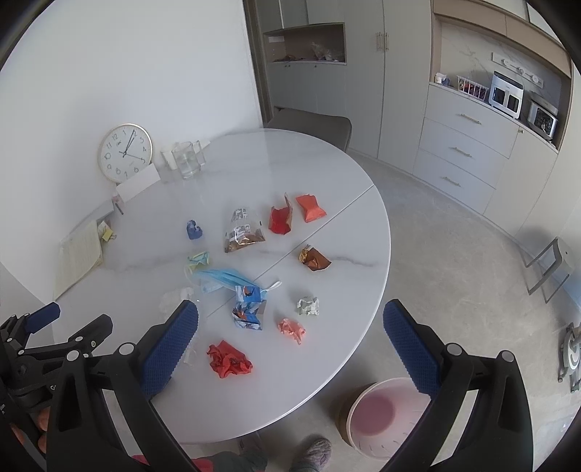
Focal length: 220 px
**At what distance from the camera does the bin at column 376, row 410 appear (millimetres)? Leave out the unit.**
542

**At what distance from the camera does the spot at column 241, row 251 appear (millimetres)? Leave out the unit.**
504

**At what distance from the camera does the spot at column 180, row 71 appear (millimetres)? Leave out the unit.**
656

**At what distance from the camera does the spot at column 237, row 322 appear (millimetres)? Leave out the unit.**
370

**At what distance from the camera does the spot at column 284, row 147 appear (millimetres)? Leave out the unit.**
822

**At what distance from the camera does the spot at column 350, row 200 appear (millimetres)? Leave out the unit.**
585

